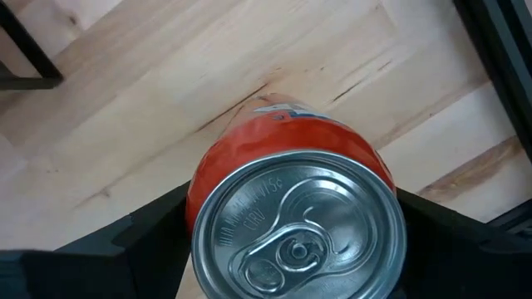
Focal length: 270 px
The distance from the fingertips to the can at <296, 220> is 4 centimeters.
